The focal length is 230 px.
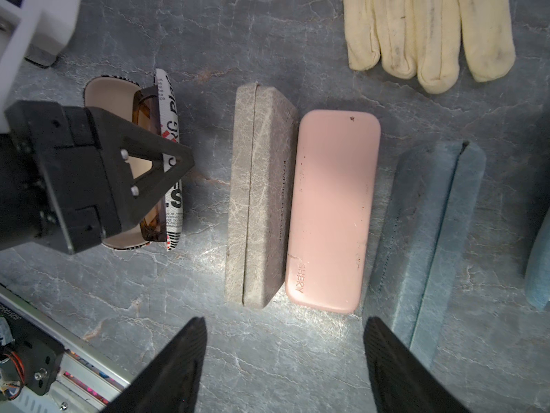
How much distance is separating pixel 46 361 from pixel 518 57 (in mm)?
601

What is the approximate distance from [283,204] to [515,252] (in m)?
0.21

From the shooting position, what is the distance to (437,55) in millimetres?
189

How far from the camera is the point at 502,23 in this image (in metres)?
0.18

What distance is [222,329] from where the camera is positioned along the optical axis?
0.860 ft

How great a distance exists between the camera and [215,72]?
0.788ft

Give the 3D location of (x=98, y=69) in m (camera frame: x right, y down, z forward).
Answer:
(-0.202, -0.147, 0.268)

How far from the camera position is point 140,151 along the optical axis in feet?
0.54

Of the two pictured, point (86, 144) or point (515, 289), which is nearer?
point (86, 144)

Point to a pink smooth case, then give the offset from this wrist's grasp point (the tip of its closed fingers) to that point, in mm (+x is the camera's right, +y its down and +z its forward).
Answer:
(331, 207), offset (45, -48, 102)

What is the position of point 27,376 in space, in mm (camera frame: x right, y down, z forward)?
(-325, 208, 320)

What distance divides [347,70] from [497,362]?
0.943ft

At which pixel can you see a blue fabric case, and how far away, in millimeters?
(429, 232), 154 millimeters

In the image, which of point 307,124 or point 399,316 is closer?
point 399,316

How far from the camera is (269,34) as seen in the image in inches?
8.92

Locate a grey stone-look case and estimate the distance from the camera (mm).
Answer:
(257,196), 174 mm

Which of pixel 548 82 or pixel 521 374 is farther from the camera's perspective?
pixel 521 374

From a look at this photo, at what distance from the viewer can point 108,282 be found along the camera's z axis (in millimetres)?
289

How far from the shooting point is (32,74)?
28.7cm
